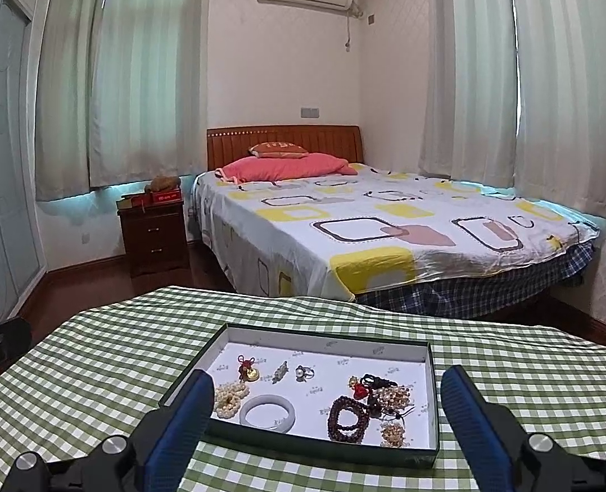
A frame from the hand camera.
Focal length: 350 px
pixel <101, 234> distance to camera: 2.3 m
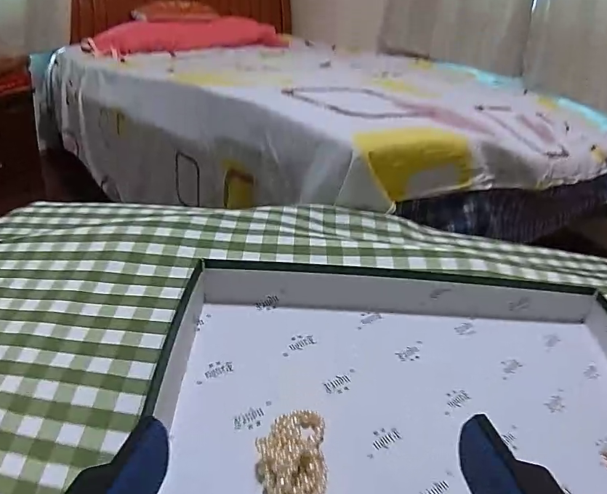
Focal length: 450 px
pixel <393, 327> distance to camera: 0.3 m
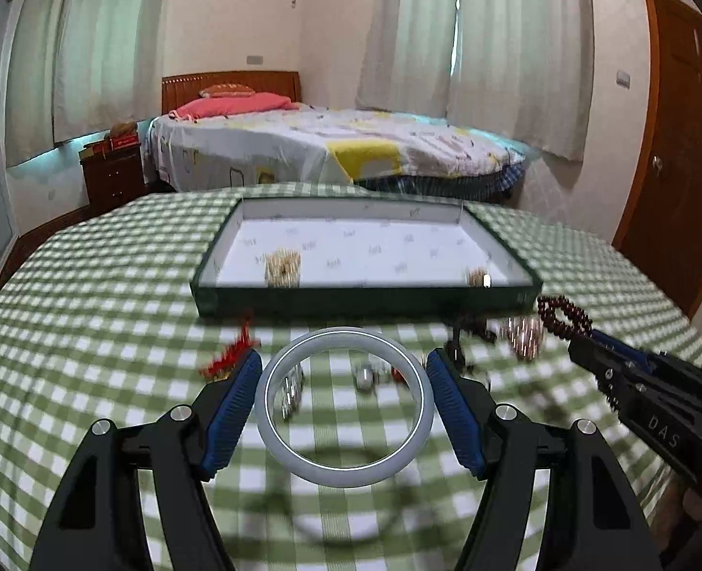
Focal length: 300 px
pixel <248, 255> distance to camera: 0.3 m
